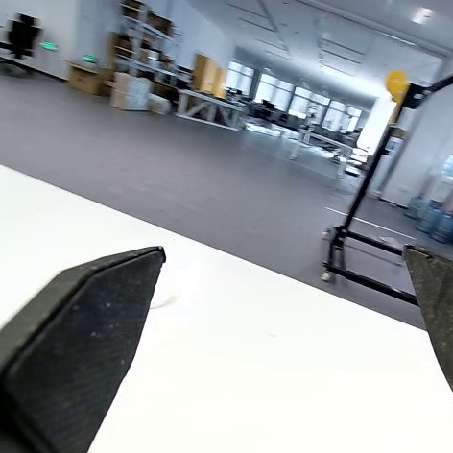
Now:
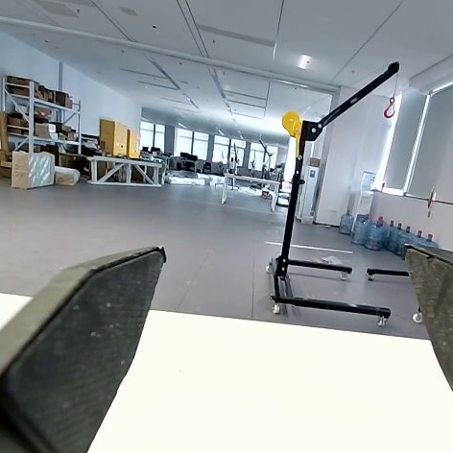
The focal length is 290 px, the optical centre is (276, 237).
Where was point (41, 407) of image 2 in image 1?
on the gripper
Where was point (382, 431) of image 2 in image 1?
out of view
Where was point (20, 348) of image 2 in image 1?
on the gripper
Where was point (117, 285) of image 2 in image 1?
on the gripper
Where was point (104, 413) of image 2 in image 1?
on the gripper
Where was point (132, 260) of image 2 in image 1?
on the gripper
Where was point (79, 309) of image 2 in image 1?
on the gripper
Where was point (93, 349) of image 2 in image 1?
on the gripper
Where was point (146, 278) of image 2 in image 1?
on the gripper
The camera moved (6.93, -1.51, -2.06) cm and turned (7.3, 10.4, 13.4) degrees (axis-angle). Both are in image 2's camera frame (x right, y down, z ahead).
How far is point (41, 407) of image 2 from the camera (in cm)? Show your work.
Match in image 1: it moves with the camera, so can't triangulate
Estimated depth: about 5.0 cm
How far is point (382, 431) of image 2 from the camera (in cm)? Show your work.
Match in image 1: out of view, so can't triangulate
Estimated depth: about 29.6 cm
